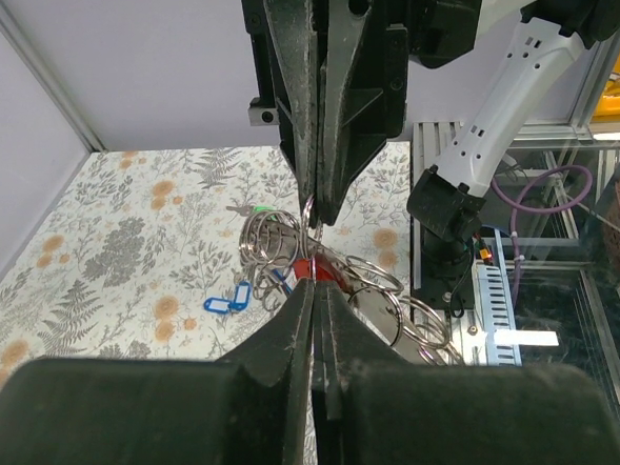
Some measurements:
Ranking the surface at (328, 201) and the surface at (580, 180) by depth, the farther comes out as the surface at (580, 180).
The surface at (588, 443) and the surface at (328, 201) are 0.115m apart.
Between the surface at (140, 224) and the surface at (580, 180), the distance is 0.738m.
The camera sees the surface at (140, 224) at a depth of 0.760m.
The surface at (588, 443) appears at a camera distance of 0.029m.
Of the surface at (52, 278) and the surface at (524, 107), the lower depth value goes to the surface at (524, 107).
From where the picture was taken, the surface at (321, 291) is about 0.128m away.
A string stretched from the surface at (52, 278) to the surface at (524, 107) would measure 0.764m.
